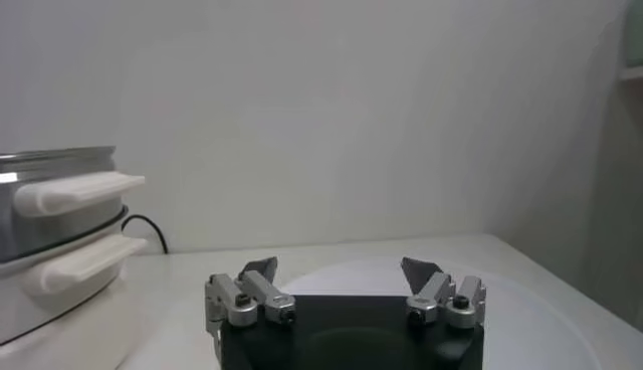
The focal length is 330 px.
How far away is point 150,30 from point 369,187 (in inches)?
18.77

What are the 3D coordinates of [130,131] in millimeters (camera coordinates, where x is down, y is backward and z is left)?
(-103, -608, 363)

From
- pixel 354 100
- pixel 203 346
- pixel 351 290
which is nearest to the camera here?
pixel 203 346

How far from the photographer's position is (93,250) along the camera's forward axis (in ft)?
0.892

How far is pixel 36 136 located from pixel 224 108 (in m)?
0.368

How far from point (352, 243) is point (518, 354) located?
34.6 centimetres

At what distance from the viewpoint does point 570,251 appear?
626mm

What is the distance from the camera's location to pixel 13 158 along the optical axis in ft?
0.764

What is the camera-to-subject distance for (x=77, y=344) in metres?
0.275

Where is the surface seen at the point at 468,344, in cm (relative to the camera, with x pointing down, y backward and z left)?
(6.1, -12.6, -5.6)

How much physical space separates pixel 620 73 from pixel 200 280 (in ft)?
2.564

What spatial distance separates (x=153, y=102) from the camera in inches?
23.46

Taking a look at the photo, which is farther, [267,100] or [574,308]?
[267,100]

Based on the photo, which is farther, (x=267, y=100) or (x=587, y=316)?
(x=267, y=100)

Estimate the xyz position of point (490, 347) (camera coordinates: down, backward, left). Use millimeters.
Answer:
(156, -316, -160)

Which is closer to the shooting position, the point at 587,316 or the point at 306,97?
the point at 587,316

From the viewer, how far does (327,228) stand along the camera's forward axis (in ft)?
2.050

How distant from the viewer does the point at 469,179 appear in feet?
1.975

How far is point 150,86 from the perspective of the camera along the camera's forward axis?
59.1 centimetres

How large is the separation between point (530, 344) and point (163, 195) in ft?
1.992

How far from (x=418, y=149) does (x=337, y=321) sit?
0.495 meters

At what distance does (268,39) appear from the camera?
56.4 cm

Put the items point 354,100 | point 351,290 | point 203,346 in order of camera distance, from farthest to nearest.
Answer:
point 354,100
point 351,290
point 203,346
